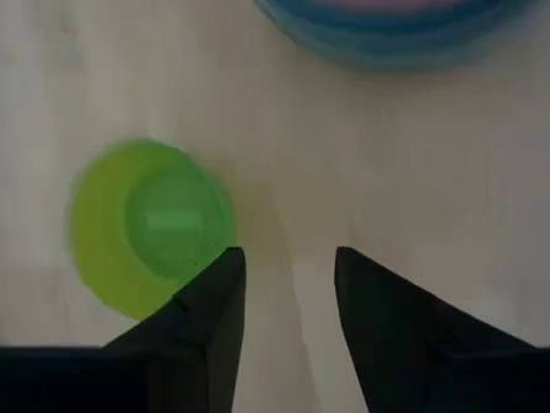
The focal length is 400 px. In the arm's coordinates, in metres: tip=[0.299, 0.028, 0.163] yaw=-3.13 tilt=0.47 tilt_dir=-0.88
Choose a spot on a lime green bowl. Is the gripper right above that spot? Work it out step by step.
Lime green bowl: pixel (151, 209)
Going straight down, the gripper lands at: (351, 226)
Offset right in the image ~ -0.150 m
Offset up in the image ~ 0.011 m
Image right, in the arm's axes = (cos(yaw), sin(yaw)) = (cos(-3.13), sin(-3.13)) = (-1.000, -0.012)
Image up, in the arm's axes = (-sin(yaw), cos(yaw)) = (0.012, -1.000)
Move = offset right * image right + offset up * image up = -0.150 * (-1.000, -0.012) + 0.011 * (0.012, -1.000) = (0.150, -0.009) m
Target = tip + move = (0.299, 0.028) + (0.150, -0.009) = (0.449, 0.019) m
Distance to move = sqrt(0.150**2 + (-0.009)**2) = 0.150 m
Lined up (within 0.02 m)? 0.150 >= 0.02, so no
